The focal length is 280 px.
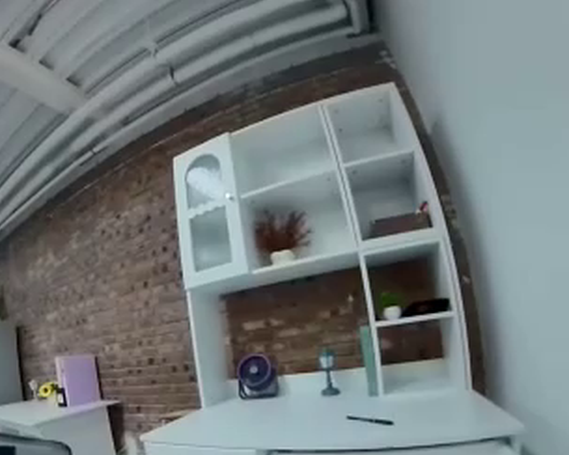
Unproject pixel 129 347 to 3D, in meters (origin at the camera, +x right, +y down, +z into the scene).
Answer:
(-0.958, 0.690, 1.455)

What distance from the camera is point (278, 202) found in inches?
49.14

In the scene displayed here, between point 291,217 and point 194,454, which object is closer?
point 194,454

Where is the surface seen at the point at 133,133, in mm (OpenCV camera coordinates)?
(-1040, -729, 1931)

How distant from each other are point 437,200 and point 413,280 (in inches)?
14.11

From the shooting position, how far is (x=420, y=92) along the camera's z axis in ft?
4.484

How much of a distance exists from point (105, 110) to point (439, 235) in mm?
2007

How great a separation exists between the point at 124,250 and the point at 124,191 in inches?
17.30

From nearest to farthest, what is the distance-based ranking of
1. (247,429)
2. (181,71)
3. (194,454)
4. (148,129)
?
(194,454) < (247,429) < (181,71) < (148,129)

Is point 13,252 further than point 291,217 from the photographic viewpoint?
Yes

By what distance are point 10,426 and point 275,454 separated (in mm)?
1632

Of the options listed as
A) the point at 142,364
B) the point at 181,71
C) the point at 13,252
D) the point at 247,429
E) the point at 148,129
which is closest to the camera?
the point at 247,429

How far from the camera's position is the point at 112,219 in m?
1.800

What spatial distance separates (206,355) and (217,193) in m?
0.693

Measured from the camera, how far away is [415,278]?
1.137 m

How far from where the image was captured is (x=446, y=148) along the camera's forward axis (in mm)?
1221

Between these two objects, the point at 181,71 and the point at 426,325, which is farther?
the point at 181,71

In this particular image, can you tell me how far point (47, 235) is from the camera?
2029mm

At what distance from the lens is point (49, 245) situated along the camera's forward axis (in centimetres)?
198.7

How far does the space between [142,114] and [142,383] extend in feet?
5.647

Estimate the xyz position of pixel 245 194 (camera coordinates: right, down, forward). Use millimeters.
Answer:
(-156, -135, 1177)

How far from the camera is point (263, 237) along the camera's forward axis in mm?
1201

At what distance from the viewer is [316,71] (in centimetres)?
170.3
